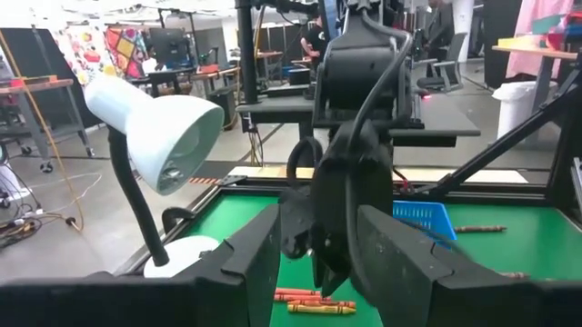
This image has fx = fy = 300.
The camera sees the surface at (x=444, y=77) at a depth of 355 cm.
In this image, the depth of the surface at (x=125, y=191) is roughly 42 cm.
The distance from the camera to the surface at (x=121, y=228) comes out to 223 cm.
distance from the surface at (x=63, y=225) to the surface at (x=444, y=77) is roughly 416 cm
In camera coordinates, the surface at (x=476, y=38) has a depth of 452 cm.
